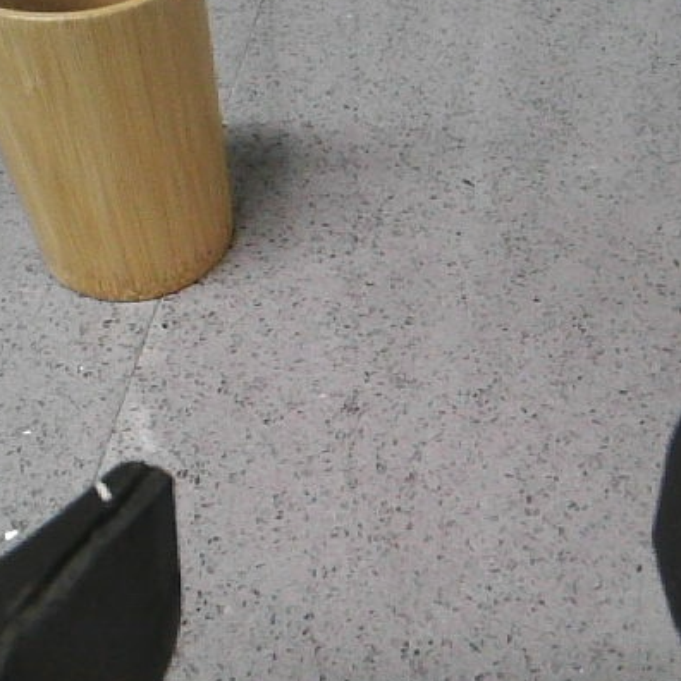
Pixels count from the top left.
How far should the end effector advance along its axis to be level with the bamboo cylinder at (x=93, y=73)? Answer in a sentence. The forward distance from the fingertips along the tool axis to the bamboo cylinder at (x=93, y=73) is 17.2 centimeters.
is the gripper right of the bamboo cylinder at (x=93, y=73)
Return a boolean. True
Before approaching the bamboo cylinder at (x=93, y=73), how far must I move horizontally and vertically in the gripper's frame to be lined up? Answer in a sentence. It's 9.8 centimeters to the left and 4.0 centimeters up in the gripper's frame.
